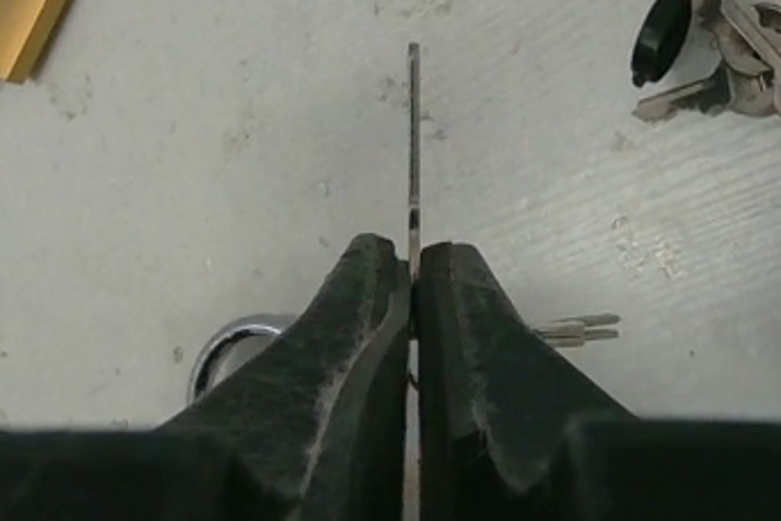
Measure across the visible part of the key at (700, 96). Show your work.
Physical size ≈ 2.3 cm
Opposite edges: (646, 120), (732, 83)
Size in pixels = sqrt((732 - 646)^2 + (120 - 83)^2) = 94 px
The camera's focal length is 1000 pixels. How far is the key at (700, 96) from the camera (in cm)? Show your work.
Depth = focal length * physical size / size in pixels = 1000 * 2.3 / 94 = 24.5 cm
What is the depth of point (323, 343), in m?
0.099
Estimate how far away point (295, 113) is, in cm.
32.1
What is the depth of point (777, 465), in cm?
3.3
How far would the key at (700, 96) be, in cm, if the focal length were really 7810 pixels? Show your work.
Depth = focal length * physical size / size in pixels = 7810 * 2.3 / 94 = 191.1 cm
